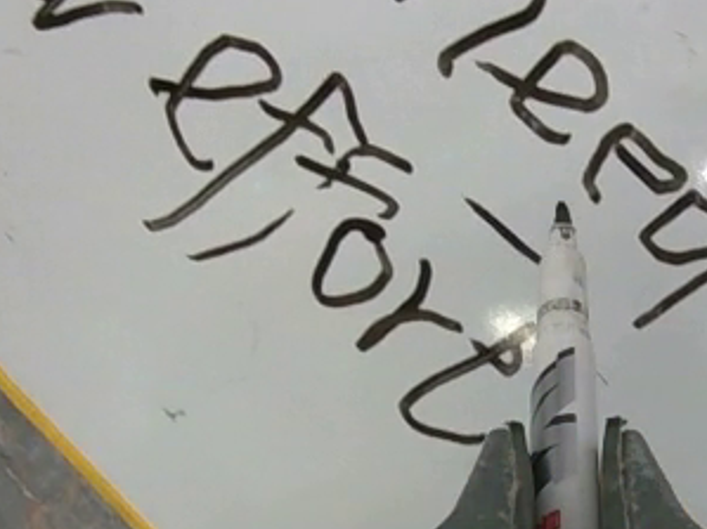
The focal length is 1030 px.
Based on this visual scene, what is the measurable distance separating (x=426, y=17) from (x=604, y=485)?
0.157 m

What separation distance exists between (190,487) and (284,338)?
71mm

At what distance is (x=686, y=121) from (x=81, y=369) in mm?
208

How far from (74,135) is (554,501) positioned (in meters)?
0.233

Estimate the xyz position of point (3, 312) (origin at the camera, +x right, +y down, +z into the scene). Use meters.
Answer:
(-0.105, 0.016, 0.349)

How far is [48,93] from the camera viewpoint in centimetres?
30.9

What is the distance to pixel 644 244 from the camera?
0.238 m

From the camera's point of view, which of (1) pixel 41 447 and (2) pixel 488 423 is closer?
(2) pixel 488 423

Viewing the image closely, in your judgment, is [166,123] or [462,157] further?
[166,123]

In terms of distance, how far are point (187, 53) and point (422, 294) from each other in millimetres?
85

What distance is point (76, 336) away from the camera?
338 millimetres

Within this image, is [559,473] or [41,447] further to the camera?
[41,447]

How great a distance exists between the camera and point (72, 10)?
29.5 cm

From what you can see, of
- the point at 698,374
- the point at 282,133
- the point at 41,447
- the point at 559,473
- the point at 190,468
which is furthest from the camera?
the point at 41,447

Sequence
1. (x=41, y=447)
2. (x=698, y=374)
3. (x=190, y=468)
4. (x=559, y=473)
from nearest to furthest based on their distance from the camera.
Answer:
(x=559, y=473) < (x=698, y=374) < (x=190, y=468) < (x=41, y=447)

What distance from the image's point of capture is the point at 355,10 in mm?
253

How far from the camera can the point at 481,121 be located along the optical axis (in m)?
0.247

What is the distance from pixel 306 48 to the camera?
26.3 centimetres

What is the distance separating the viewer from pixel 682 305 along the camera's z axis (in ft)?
0.788

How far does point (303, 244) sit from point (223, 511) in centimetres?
10.2

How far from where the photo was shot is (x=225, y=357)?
1.027 ft

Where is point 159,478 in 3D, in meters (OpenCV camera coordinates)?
(-0.060, 0.069, 0.344)

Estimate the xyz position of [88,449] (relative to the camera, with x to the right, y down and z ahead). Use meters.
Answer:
(-0.083, 0.061, 0.354)
